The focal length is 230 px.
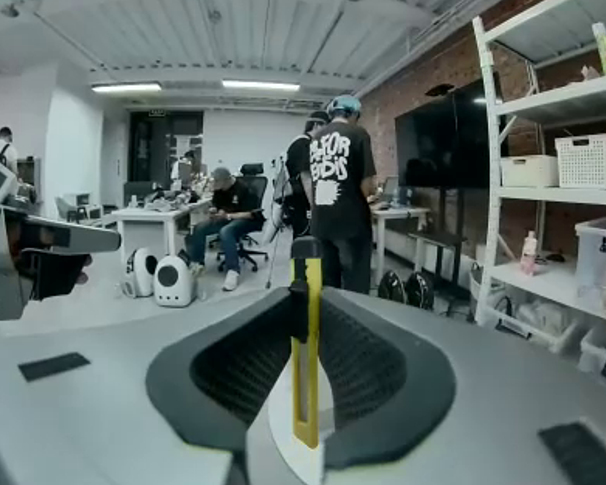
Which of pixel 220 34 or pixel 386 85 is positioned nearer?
pixel 220 34

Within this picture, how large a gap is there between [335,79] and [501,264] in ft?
12.776

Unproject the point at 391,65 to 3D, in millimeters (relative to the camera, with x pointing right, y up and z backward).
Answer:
(1210, 2327, -2439)

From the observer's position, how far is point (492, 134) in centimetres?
91.9

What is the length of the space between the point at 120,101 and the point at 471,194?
21.972 feet

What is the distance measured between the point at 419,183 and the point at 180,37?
11.272ft

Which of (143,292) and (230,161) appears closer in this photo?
(143,292)

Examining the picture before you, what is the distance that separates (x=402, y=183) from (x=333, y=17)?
195.7 cm

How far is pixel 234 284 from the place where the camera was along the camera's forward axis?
2333 millimetres

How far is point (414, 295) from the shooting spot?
1689 mm

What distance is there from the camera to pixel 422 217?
234.8 centimetres

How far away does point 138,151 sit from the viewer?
15.103 feet

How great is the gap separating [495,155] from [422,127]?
0.915m

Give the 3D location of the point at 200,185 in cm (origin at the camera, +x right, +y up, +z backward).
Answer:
(-154.2, 80.6, -328.4)

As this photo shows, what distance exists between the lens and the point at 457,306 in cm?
184.5

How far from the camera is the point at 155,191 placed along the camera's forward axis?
2.253 meters

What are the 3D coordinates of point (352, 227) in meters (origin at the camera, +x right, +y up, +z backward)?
(0.284, 0.084, -1.333)

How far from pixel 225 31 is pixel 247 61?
859 millimetres

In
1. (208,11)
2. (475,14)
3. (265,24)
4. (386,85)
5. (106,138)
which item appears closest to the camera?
(475,14)

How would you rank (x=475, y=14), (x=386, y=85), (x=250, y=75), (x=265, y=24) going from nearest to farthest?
(x=475, y=14)
(x=265, y=24)
(x=386, y=85)
(x=250, y=75)

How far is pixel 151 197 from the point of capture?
2021 mm

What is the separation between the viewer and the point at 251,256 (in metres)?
3.218

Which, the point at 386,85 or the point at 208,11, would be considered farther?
the point at 386,85
